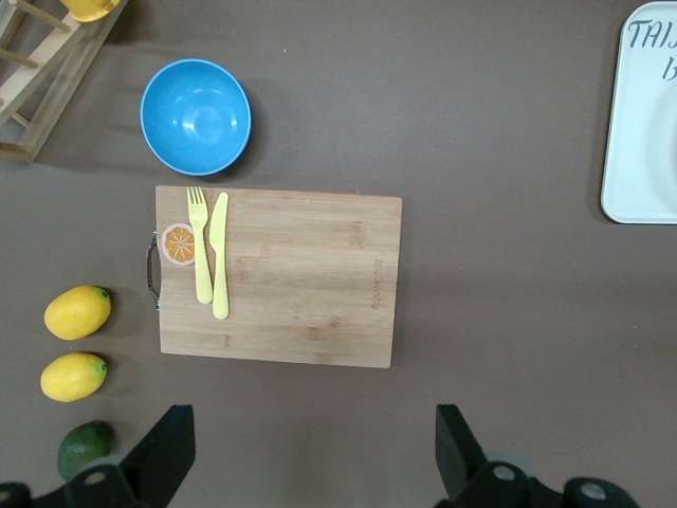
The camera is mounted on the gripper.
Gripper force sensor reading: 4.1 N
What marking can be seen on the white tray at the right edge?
It has dark, thin lettering near its top, partly cut off by the edge of the picture.
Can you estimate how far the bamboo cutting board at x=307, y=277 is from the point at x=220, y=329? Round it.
14cm
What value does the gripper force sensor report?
4.1 N
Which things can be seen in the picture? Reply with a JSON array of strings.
["blue bowl", "wooden cutting board", "fork", "knife", "orange slice", "two lemons", "dark green fruit", "white tray with lettering", "wooden rack", "yellow item on the rack", "black gripper parts"]
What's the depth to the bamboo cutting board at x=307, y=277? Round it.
55cm
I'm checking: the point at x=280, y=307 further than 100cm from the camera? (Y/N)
N
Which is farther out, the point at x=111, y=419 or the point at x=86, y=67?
the point at x=111, y=419
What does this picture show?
A grey tabletop seen from above holds a cutting board with cutlery, a bowl, some fruit, a white tray and part of a wooden rack, with black robot gripper parts at the bottom edge.
